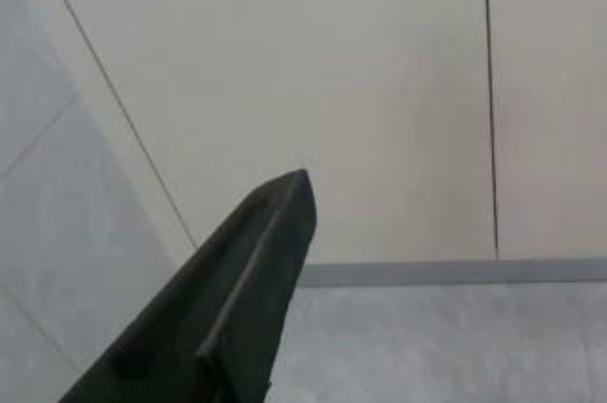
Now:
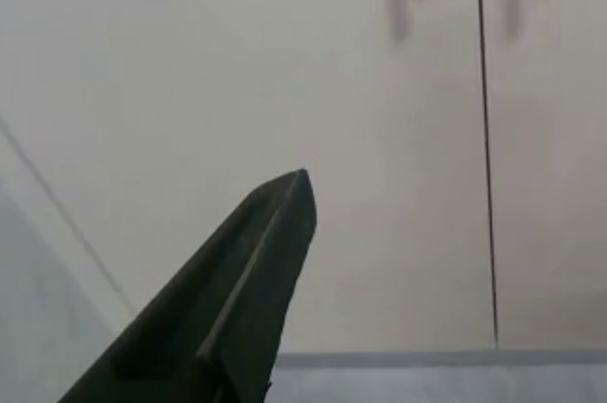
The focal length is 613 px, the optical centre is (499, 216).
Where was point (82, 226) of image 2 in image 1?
[143, 135]
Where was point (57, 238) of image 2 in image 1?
[120, 146]
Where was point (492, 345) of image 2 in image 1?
[493, 255]
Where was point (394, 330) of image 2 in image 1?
[407, 239]
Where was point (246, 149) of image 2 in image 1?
[287, 61]
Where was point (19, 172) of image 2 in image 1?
[95, 82]
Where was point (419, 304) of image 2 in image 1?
[429, 212]
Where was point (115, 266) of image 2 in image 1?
[168, 174]
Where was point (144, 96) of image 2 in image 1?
[206, 12]
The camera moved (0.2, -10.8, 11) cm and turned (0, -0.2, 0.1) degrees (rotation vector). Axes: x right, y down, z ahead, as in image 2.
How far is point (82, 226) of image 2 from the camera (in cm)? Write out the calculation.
In image 1: (143, 135)
Lens distortion: too large to triangulate
Depth by eye ~ 61.6 cm
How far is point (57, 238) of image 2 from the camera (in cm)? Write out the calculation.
In image 1: (120, 146)
Lens distortion: too large to triangulate
Depth by eye ~ 62.9 cm
